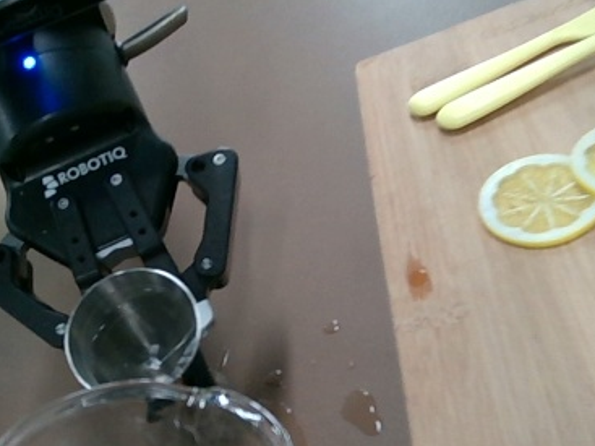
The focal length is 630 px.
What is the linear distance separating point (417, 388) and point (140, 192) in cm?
14.9

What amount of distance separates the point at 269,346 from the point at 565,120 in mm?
200

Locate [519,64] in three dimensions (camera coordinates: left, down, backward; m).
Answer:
(-0.130, -0.093, -0.401)

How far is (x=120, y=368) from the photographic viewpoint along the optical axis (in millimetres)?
224

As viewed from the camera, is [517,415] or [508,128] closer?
[517,415]

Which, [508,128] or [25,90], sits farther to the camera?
[508,128]

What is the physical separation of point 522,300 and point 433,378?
0.177 ft

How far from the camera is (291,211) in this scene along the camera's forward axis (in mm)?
423

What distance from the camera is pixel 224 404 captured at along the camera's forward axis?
13.3cm

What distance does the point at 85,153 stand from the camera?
0.847 ft

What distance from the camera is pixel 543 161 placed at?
13.46 inches

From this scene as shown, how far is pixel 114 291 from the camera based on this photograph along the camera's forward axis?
22.2 centimetres

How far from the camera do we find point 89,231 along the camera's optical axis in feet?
0.824

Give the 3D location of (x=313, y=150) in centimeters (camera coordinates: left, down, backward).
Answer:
(-1.0, -5.1, -45.9)

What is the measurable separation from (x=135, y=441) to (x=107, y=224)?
0.133 meters

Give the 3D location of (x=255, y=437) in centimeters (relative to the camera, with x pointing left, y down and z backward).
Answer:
(0.9, 4.5, -12.9)

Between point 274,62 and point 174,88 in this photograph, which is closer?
point 274,62

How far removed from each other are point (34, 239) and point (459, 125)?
24.8 centimetres

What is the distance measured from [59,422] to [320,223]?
29.0 centimetres

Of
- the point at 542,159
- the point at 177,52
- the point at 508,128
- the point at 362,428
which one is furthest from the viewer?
the point at 177,52

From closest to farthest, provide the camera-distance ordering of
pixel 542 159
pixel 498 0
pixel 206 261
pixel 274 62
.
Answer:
pixel 206 261
pixel 542 159
pixel 498 0
pixel 274 62

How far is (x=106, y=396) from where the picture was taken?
13.3 cm

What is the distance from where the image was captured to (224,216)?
10.30 inches
